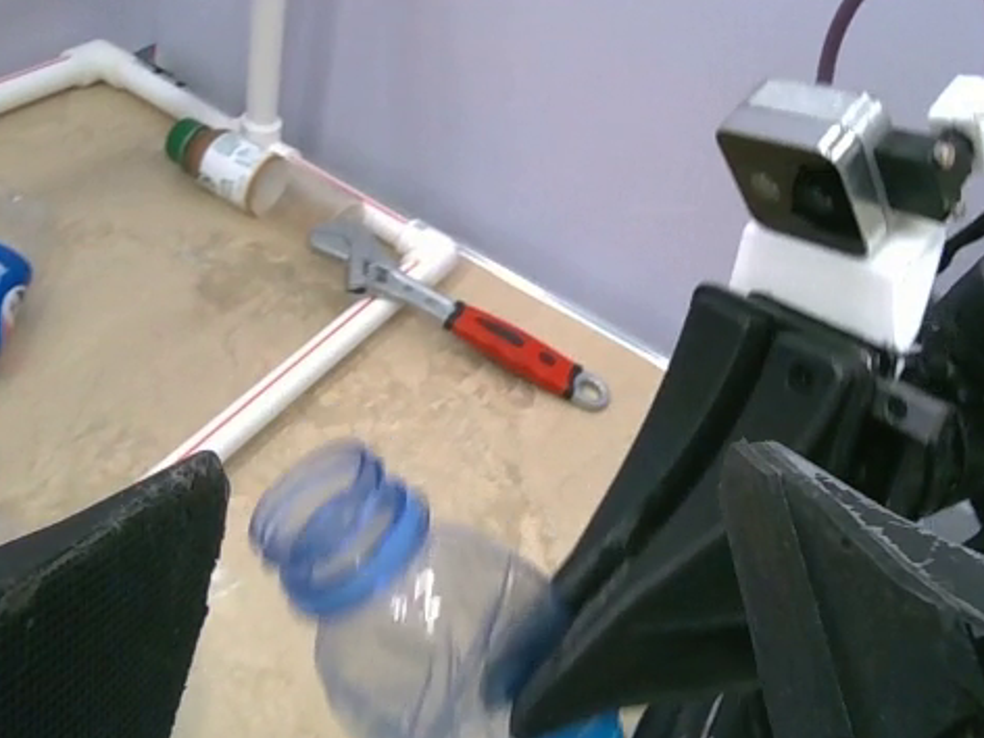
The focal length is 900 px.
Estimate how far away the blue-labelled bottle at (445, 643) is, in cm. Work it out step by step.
Physical span ≈ 5.7 cm
Edges: (328, 694), (552, 597)
Span in pixels = √((552 − 328)² + (694 − 597)²) = 244 px
Distance = focal length × physical span ÷ span in pixels = 900 × 5.7 ÷ 244 = 21.0 cm
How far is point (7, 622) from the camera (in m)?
0.08
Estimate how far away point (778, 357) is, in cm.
23.5
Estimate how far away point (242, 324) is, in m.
0.65
